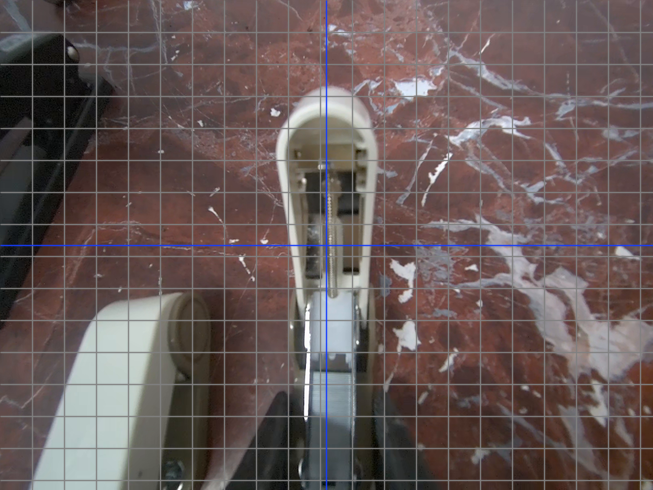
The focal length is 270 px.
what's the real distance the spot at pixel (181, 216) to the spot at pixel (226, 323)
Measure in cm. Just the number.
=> 5.6
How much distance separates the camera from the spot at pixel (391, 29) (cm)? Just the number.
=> 17.4
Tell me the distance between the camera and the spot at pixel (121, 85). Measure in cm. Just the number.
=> 17.4
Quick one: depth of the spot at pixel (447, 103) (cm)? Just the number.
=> 14.8
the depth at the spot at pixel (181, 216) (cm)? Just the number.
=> 13.5
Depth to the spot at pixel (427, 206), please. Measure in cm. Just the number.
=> 12.6
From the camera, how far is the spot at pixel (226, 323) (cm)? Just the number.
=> 11.4
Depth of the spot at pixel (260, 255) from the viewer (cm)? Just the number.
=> 12.4
